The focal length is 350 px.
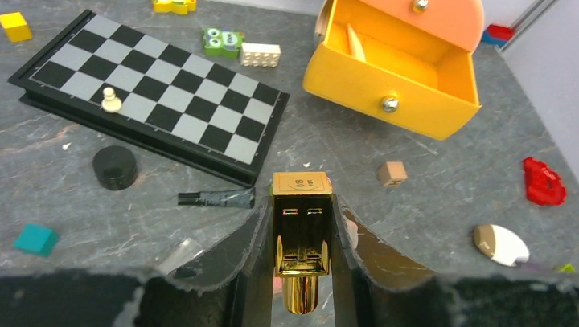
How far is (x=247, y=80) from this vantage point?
0.525 meters

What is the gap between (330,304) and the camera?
1.412 ft

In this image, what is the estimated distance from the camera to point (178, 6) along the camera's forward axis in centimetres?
59.7

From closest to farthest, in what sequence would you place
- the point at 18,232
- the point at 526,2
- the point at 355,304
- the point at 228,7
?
the point at 355,304 < the point at 18,232 < the point at 228,7 < the point at 526,2

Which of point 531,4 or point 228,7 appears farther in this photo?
point 531,4

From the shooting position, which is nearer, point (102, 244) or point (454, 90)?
point (102, 244)

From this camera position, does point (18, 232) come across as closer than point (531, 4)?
Yes

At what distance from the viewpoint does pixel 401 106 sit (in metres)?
0.447

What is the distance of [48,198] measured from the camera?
407 millimetres

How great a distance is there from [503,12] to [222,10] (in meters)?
0.672

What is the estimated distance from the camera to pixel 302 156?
20.87 inches

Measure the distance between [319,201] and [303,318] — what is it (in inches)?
13.03

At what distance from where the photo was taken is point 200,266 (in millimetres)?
78

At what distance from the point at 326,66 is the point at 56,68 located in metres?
0.339

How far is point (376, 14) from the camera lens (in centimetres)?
51.5

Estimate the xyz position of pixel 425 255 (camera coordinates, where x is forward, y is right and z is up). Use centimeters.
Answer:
(50.2, 20.1, -13.7)

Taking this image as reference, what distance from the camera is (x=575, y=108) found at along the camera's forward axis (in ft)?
2.374

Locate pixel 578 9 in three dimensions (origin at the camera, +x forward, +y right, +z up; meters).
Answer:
(0.720, 0.635, 0.339)

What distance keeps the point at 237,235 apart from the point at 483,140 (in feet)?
2.287

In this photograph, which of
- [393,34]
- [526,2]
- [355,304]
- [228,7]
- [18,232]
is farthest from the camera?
[526,2]

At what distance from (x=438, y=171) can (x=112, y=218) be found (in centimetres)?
50.2

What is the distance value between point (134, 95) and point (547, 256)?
69.5cm

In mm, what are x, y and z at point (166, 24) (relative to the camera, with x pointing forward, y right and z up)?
(588, -204, 233)
